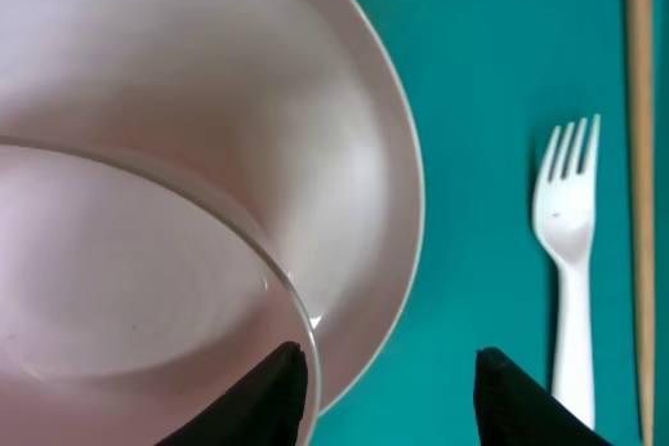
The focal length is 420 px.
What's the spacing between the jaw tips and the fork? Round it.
Roughly 0.09 metres.
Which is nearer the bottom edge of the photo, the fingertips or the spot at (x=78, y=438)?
The spot at (x=78, y=438) is nearer the bottom of the photo than the fingertips.
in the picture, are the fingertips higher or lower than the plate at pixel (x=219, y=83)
In the picture, the fingertips appear lower than the plate at pixel (x=219, y=83).
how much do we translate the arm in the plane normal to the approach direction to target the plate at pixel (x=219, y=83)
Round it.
Just 0.05 metres to the left and 0.05 metres up.
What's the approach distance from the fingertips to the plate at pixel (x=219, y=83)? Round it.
About 0.05 metres along the axis.
